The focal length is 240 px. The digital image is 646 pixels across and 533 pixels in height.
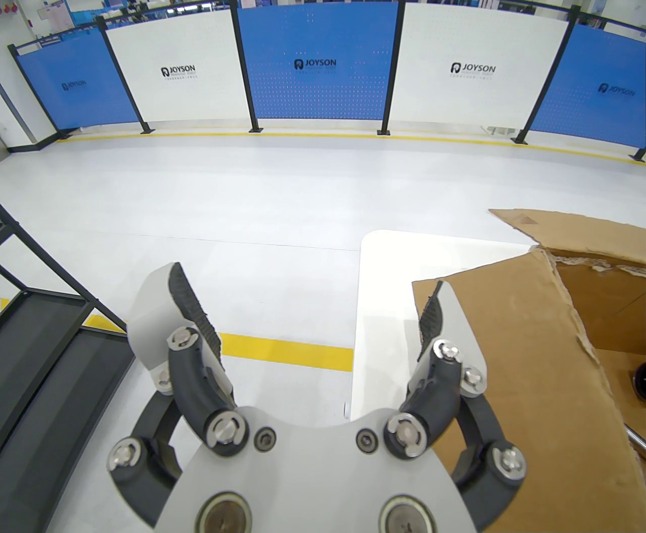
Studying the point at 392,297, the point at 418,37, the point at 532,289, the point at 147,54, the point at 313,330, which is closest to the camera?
the point at 532,289

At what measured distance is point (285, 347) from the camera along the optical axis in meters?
1.072

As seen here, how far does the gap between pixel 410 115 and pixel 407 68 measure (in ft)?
1.382

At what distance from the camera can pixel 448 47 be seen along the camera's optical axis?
2.028m

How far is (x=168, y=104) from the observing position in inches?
106.07

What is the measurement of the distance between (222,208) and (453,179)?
1.879 metres

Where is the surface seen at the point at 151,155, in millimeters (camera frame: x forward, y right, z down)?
(2401, -1663, -1199)

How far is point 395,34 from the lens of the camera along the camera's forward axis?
2.019 metres

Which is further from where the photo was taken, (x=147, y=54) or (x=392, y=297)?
(x=147, y=54)

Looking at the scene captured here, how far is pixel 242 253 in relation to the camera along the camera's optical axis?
1.445 meters

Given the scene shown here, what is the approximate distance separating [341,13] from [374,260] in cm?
271.8

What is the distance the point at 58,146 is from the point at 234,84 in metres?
2.458

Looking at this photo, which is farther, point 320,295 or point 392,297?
point 320,295

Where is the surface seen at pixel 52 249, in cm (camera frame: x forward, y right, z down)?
(150.6, -175.4, -15.4)

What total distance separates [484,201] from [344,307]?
56.94 inches

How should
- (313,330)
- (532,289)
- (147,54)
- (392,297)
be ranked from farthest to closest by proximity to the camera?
1. (147,54)
2. (313,330)
3. (392,297)
4. (532,289)

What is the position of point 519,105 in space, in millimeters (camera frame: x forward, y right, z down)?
(2264, 2087, -1689)

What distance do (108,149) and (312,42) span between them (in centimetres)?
245.5

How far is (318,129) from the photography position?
8.912ft

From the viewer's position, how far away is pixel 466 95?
2.278 m

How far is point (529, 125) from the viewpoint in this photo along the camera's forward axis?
2364 mm

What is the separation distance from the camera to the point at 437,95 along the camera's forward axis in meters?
2.315

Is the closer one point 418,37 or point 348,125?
point 418,37
